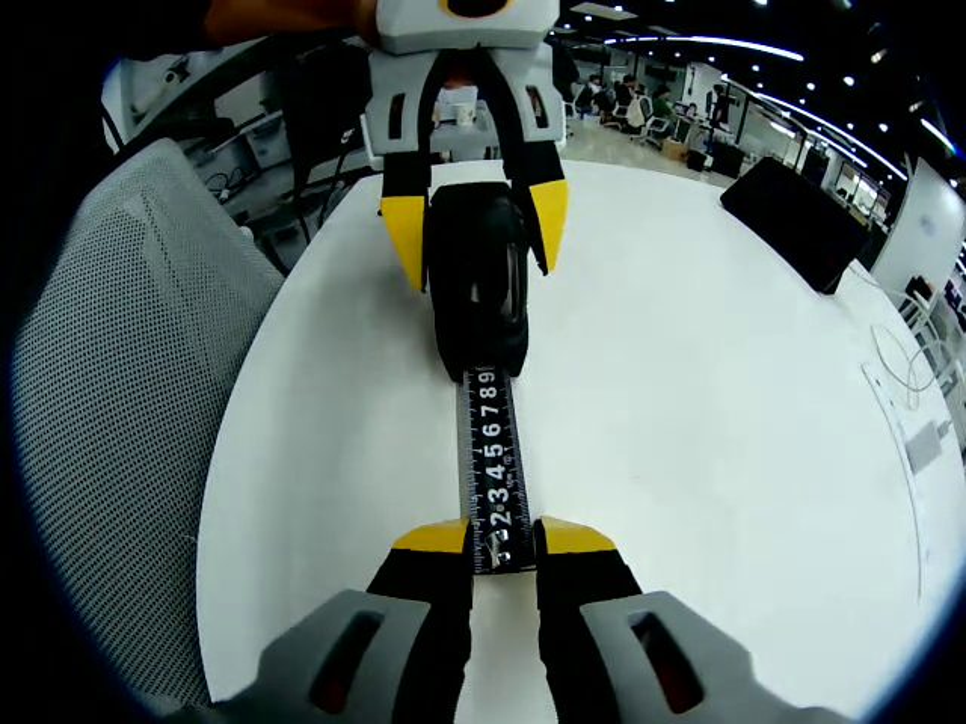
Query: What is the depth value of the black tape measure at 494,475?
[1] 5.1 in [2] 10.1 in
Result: 1
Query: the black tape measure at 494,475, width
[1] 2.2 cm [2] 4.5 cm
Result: 1
